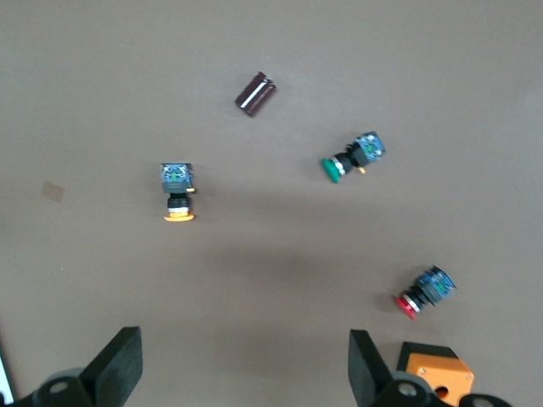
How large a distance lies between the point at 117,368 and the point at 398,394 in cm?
9.5

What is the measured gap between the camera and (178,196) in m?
0.47

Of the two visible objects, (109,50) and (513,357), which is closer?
(109,50)

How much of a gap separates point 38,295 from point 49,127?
25.3cm

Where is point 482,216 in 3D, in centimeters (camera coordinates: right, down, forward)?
(30.0, 1.9, 49.8)

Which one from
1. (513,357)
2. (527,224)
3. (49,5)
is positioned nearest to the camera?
(49,5)

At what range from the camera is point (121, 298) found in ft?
1.74

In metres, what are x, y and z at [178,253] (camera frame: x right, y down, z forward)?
(-0.136, 0.073, 0.515)

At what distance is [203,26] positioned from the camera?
45.9cm

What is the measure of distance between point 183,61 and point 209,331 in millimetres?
390

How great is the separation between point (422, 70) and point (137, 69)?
0.38 m

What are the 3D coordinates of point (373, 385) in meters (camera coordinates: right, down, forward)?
(0.033, 0.059, 0.112)

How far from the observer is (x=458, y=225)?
1.645ft

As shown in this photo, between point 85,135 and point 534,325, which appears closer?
point 85,135

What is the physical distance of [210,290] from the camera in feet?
1.72

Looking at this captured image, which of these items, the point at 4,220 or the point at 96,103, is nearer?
the point at 96,103

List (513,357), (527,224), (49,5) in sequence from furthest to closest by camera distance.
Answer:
1. (513,357)
2. (527,224)
3. (49,5)

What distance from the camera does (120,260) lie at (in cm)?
51.8

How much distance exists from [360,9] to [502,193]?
1.042 ft

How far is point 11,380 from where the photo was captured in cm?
55.5

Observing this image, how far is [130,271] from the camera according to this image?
521mm

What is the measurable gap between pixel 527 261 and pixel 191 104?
20.84 inches

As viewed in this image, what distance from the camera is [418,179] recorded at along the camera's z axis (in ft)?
1.61
